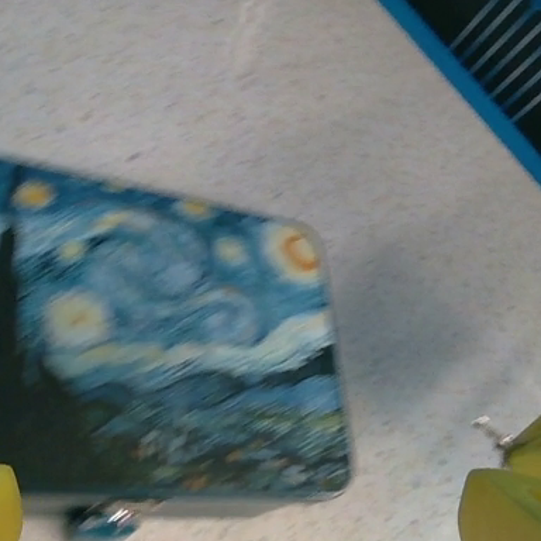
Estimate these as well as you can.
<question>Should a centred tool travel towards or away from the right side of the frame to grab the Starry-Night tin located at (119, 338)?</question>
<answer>away from</answer>
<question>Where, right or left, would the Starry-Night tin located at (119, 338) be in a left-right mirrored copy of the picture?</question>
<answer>right</answer>
